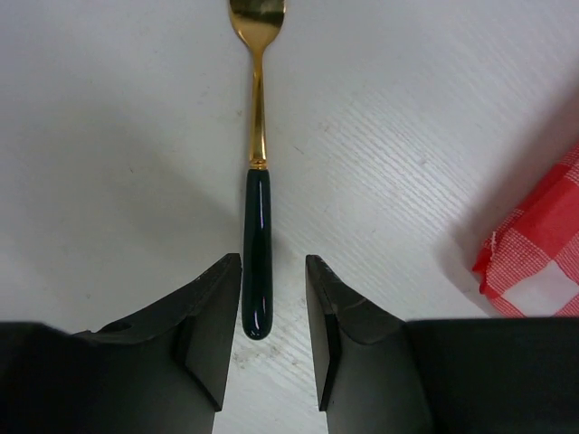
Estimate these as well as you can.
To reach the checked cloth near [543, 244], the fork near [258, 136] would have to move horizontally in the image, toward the right.
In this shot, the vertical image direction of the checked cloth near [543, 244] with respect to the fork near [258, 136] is down.
